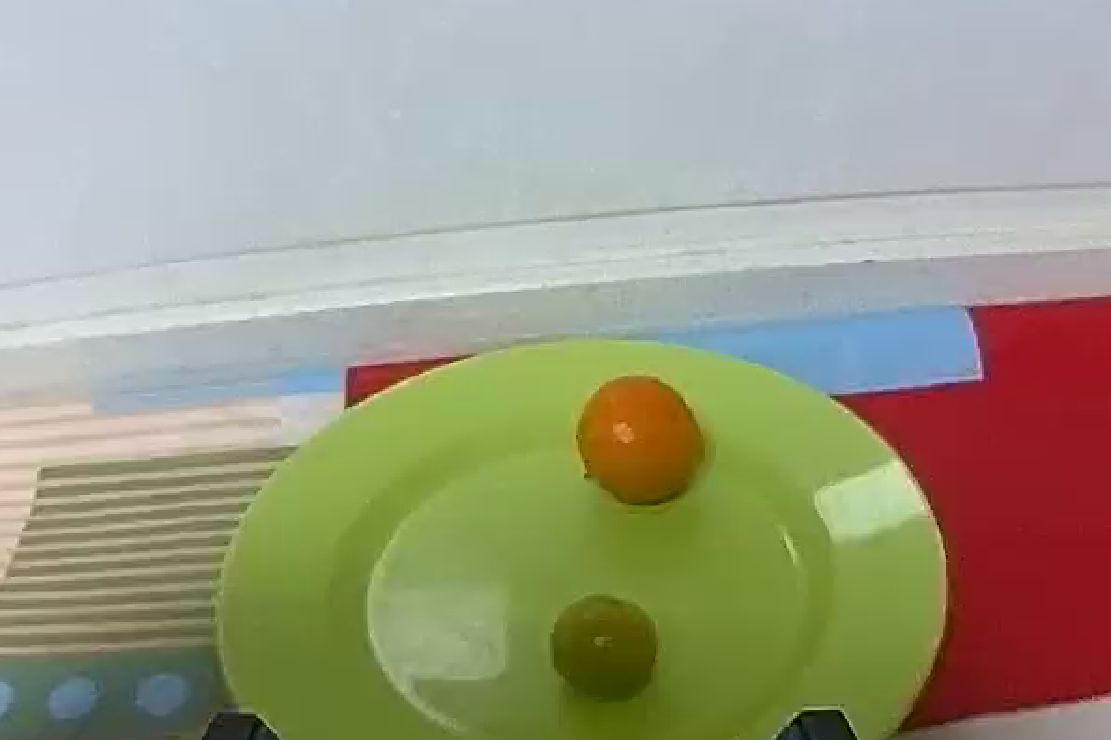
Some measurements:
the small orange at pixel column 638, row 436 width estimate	4.1cm
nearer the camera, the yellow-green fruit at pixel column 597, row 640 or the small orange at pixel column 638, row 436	the yellow-green fruit
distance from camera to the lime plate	36.9cm
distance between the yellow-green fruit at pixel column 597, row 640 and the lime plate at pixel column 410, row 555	8.3cm
